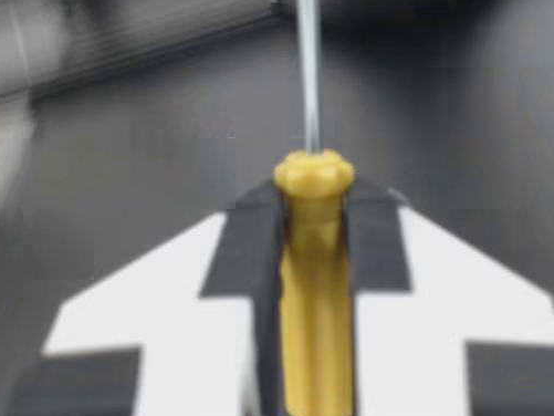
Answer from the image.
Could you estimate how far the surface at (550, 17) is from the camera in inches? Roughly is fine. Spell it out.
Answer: Nineteen inches.
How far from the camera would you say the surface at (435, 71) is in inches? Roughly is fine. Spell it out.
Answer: Eighteen inches.
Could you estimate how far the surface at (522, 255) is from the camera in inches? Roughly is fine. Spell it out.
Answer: Fourteen inches.
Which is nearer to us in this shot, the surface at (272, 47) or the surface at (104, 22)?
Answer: The surface at (272, 47).
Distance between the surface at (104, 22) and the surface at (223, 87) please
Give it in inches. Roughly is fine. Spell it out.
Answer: Eight inches.
